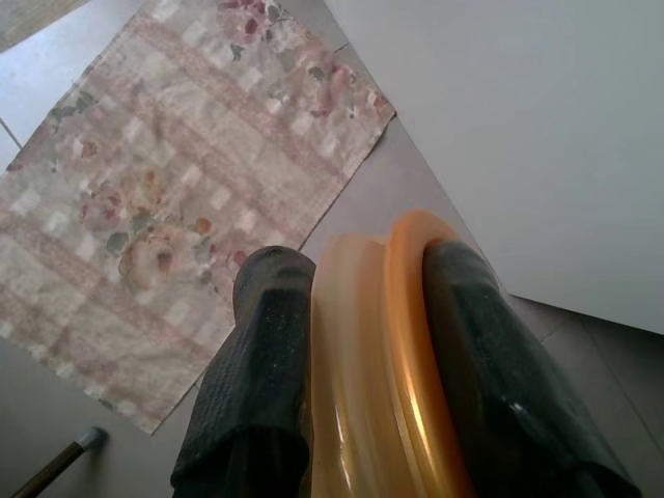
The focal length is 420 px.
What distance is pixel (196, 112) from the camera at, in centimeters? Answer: 61.6 cm
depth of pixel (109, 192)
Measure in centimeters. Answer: 60.9 cm
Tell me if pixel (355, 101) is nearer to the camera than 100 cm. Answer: Yes
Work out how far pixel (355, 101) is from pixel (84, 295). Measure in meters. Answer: 0.496 m
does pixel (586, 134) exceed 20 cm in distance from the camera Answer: Yes
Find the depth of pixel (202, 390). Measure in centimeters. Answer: 6.6 cm
